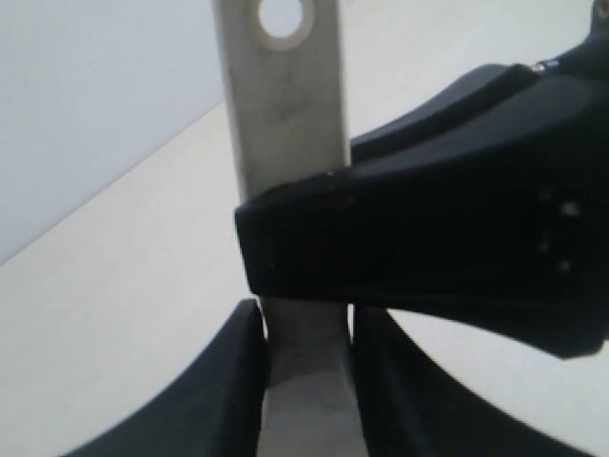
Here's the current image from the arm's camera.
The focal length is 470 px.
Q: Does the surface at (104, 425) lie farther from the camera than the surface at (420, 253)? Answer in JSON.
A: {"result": true}
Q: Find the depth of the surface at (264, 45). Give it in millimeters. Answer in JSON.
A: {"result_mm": 73}
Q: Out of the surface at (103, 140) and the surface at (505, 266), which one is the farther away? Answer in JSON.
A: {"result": "surface at (103, 140)"}
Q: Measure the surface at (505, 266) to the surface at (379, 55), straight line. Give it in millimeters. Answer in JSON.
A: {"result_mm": 525}
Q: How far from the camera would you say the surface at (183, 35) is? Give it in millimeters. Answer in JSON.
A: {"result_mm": 438}
